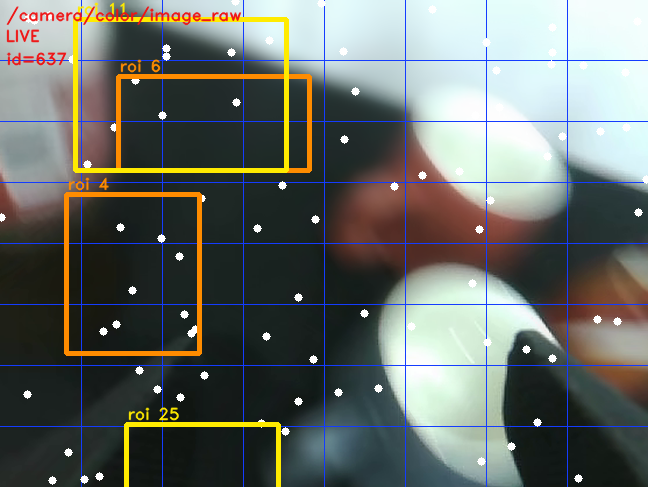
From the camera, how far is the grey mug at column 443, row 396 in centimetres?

18.6 cm

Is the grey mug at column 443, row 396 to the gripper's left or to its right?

right

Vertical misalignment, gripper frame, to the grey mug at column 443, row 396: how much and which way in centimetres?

4.5 cm down

